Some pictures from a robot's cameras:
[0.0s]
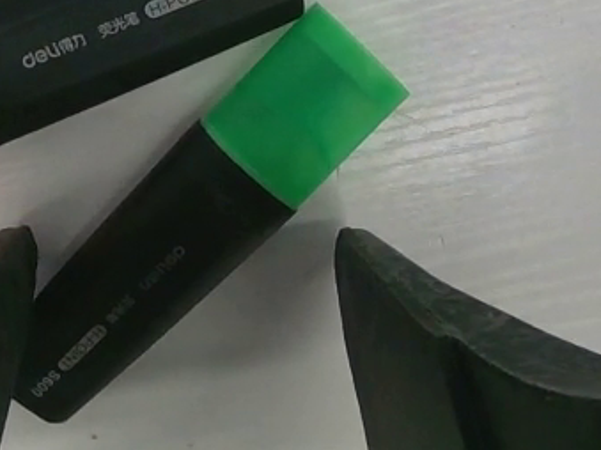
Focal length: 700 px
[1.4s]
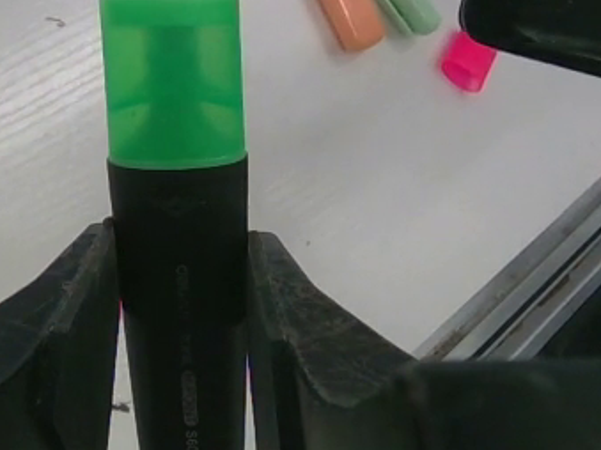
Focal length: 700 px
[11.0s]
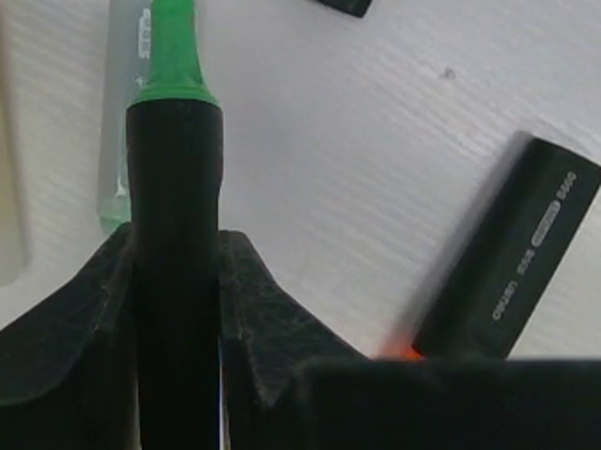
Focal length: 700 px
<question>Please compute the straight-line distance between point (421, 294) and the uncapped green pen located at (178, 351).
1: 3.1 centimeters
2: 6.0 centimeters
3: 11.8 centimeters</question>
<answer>3: 11.8 centimeters</answer>
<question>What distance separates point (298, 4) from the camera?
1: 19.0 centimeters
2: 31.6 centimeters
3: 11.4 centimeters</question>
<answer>1: 19.0 centimeters</answer>
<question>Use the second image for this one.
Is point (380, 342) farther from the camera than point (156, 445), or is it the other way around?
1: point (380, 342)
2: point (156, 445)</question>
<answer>2: point (156, 445)</answer>
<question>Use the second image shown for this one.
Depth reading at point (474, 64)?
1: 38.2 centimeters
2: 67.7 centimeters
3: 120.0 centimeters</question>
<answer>1: 38.2 centimeters</answer>
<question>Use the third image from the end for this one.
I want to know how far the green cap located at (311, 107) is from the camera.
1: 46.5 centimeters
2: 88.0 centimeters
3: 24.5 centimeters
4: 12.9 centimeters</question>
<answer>4: 12.9 centimeters</answer>
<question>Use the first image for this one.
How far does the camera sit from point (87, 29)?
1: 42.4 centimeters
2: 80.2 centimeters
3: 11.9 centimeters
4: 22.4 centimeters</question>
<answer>3: 11.9 centimeters</answer>
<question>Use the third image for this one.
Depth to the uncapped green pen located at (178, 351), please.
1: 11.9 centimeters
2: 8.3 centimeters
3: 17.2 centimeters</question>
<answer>1: 11.9 centimeters</answer>
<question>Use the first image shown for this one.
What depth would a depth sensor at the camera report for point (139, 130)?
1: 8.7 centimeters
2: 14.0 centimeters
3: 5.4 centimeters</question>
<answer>2: 14.0 centimeters</answer>
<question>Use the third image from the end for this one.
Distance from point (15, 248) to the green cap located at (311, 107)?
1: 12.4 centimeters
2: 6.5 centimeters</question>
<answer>2: 6.5 centimeters</answer>
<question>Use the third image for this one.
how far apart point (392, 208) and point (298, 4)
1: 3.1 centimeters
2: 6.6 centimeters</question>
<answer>2: 6.6 centimeters</answer>
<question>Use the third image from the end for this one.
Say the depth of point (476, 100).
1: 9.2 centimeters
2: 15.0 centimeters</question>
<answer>2: 15.0 centimeters</answer>
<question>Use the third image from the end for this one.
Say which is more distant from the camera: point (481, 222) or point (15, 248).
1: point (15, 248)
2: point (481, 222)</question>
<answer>2: point (481, 222)</answer>
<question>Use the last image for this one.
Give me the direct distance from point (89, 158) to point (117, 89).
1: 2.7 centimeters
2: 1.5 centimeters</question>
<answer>1: 2.7 centimeters</answer>
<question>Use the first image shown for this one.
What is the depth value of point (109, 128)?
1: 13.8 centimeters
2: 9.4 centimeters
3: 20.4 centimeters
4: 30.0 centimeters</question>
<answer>1: 13.8 centimeters</answer>
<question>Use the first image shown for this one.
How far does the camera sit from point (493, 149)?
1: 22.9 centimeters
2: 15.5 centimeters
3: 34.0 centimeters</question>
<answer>2: 15.5 centimeters</answer>
